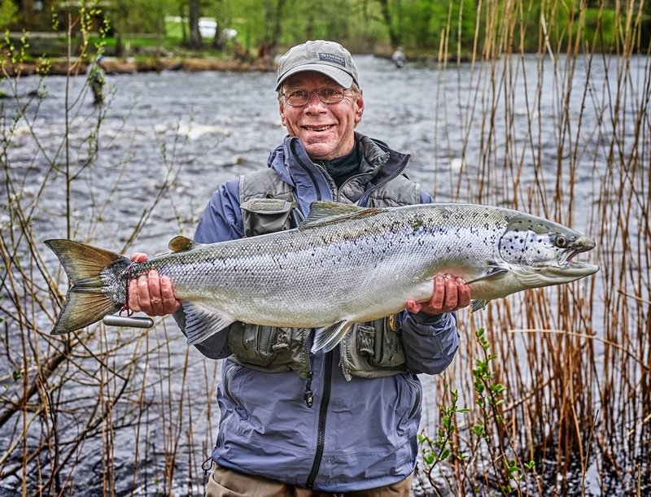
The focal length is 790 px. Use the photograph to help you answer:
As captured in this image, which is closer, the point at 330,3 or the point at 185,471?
the point at 185,471

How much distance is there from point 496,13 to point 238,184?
85.8 inches

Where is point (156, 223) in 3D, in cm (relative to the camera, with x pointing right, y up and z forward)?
(-235, 35, 1100)

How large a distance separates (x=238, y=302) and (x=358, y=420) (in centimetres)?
62

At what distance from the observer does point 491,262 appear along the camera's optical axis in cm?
281

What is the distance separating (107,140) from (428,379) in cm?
1072

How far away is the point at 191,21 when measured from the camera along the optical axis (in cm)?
5344

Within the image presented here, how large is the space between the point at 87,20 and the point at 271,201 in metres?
2.37

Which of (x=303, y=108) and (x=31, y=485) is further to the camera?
(x=31, y=485)

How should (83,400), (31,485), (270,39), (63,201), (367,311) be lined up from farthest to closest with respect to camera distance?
(270,39), (63,201), (83,400), (31,485), (367,311)

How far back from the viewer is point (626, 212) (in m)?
4.70

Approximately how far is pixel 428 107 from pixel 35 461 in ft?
58.1

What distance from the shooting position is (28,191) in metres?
11.9

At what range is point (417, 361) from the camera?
296 cm

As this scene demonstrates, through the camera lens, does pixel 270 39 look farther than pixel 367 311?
Yes

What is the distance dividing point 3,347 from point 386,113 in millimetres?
14722

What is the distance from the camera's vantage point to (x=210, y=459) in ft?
10.5

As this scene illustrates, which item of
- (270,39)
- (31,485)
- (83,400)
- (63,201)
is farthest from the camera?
(270,39)

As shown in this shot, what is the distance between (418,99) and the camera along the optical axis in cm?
2361

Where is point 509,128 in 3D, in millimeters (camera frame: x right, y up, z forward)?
(1130, 741, 4867)

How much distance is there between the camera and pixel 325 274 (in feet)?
9.44

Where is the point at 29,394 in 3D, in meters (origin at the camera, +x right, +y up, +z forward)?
(-1.85, -0.91, 4.94)

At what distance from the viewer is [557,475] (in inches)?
179
